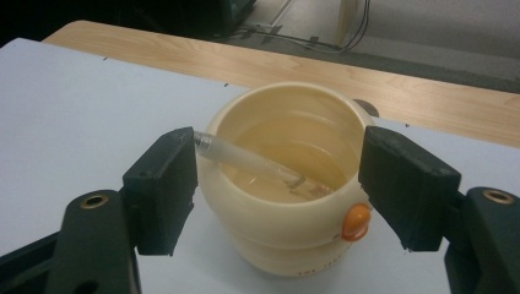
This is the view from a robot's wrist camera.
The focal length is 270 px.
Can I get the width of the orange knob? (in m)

0.012 m

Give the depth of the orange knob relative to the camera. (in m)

0.118 m

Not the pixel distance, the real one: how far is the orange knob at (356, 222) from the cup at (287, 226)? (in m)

0.030 m

